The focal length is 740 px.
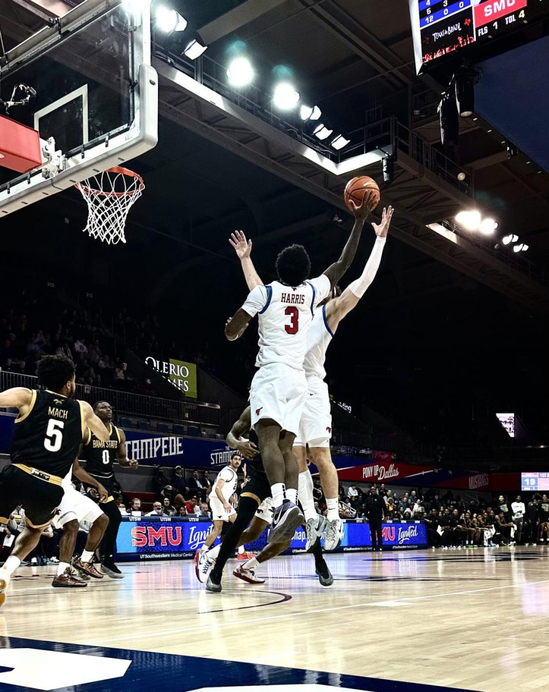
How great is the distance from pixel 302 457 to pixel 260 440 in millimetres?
1265

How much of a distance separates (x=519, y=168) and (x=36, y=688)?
21.6m

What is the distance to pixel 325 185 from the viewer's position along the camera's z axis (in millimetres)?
19203

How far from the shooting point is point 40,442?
4.92 metres

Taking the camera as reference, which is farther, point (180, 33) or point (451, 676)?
point (180, 33)

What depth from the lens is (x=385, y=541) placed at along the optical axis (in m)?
22.5

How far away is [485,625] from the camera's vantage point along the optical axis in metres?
3.76

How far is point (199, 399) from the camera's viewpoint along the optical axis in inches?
1054

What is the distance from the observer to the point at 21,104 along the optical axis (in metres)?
7.76

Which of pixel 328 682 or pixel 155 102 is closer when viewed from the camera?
pixel 328 682

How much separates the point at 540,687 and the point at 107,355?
21.4 metres

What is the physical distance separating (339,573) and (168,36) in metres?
10.1

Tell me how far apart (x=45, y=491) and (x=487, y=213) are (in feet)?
64.2

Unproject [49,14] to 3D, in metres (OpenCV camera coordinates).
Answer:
(-3.53, -5.20, 11.63)

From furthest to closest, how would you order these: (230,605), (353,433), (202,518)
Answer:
1. (353,433)
2. (202,518)
3. (230,605)

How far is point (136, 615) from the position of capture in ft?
14.6

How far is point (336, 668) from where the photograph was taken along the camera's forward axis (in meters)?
2.64

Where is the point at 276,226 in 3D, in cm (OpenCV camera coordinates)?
(7, -387, 2403)

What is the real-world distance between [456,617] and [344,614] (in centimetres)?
63

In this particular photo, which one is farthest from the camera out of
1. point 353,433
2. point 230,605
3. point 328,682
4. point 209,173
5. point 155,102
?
point 353,433

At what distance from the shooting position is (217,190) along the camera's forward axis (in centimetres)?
2314

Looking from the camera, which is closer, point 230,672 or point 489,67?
point 230,672

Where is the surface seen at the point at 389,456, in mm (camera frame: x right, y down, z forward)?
(4577, 4393, 29531)
